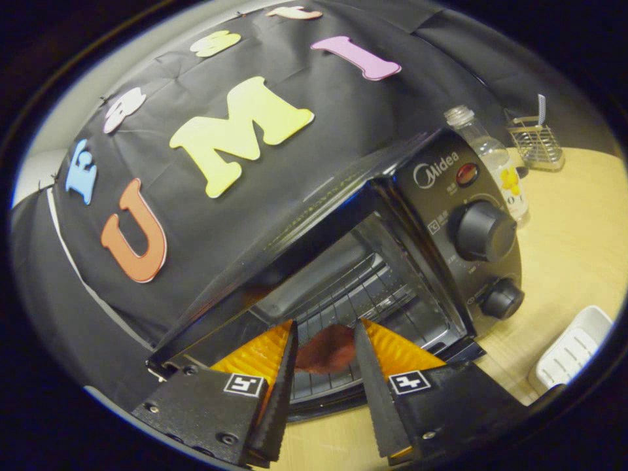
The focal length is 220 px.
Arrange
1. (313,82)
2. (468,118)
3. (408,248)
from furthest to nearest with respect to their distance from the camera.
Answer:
(313,82) → (468,118) → (408,248)

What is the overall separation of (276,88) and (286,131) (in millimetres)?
164

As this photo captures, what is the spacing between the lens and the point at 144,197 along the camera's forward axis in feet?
1.55

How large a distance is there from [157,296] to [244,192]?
1.458ft

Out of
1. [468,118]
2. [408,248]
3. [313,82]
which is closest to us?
[408,248]

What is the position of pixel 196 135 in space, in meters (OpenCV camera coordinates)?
(-0.327, -0.316, 0.453)

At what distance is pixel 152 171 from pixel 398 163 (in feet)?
2.21

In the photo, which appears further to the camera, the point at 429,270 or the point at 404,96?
the point at 404,96

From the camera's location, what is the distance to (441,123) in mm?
441

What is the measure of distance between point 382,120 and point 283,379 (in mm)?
585

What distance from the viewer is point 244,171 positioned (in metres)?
0.48

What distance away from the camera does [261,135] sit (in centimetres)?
46.0

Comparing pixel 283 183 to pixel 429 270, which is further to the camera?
pixel 283 183

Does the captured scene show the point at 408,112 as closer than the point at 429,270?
No

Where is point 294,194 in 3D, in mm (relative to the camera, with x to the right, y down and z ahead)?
(-46, -110, 489)

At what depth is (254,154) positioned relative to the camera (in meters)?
0.47

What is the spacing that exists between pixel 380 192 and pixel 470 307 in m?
0.11

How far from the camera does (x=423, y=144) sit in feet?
0.27

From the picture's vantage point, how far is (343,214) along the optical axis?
98 mm

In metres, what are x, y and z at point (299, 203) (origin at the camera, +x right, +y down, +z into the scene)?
(-0.033, -0.085, 0.491)

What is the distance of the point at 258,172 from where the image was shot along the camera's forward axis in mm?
480

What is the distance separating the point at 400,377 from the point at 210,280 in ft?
1.85

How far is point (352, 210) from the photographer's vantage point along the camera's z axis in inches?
3.85
